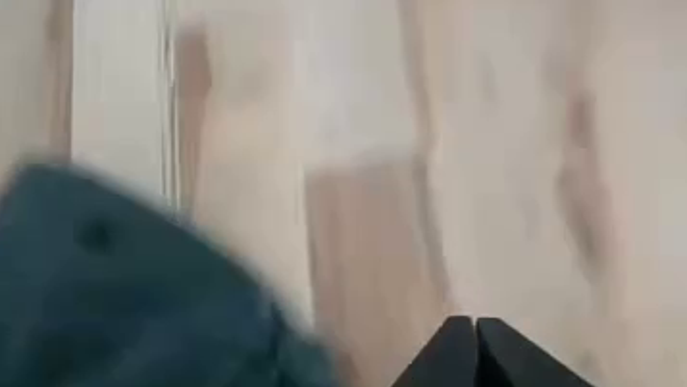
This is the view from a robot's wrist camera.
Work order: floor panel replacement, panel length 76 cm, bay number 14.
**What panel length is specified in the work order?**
The specified panel length is 76 cm.

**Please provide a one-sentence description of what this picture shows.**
The picture is a blurry view of a dark teal item at the lower left and black gripper jaws at the bottom, against a light wood-patterned surface.

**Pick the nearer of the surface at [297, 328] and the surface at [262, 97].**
surface at [297, 328]

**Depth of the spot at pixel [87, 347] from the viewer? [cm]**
18.0

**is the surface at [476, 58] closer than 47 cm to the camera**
Yep.

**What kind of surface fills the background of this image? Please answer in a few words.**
A pale wood-grain surface

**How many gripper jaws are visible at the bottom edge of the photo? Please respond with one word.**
Two

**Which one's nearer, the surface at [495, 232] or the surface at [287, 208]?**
surface at [495, 232]

